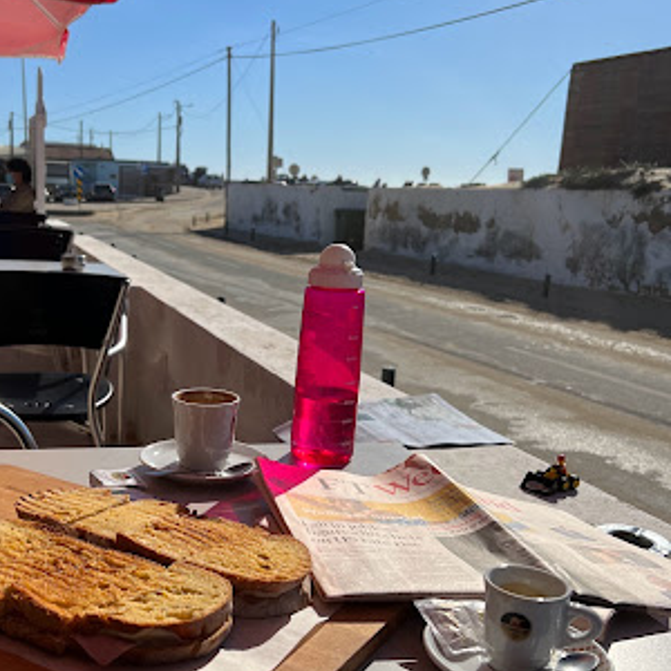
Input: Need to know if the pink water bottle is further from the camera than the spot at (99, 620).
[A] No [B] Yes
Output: [B]
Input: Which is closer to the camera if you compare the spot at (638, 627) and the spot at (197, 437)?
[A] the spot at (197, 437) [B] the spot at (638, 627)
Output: [B]
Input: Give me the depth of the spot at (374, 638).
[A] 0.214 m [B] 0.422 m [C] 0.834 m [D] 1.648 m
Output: [C]
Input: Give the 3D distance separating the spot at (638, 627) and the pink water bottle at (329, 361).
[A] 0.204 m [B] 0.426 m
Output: [B]
